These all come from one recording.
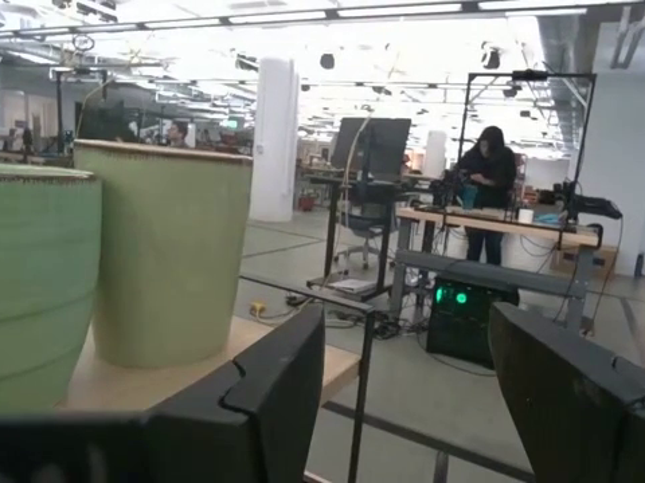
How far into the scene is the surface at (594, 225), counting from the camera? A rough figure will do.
2.6 metres
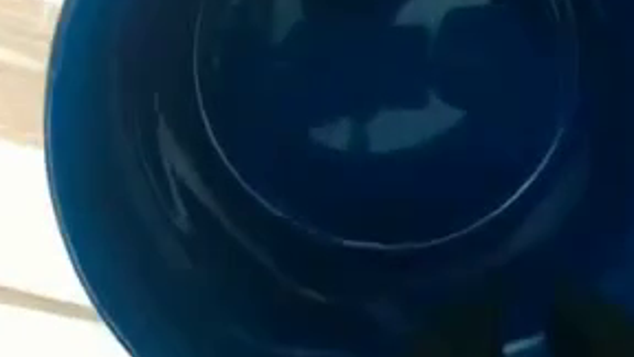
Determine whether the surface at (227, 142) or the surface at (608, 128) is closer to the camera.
the surface at (608, 128)
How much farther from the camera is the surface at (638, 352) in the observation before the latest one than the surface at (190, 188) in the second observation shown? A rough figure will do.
2.5 metres
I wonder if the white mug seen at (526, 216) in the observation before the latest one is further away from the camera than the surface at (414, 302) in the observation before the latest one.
nope
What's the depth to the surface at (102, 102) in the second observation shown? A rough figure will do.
0.1 metres
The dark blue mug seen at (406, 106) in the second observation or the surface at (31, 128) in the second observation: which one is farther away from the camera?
the surface at (31, 128) in the second observation
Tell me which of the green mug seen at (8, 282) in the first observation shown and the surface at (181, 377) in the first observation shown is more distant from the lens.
the surface at (181, 377) in the first observation shown
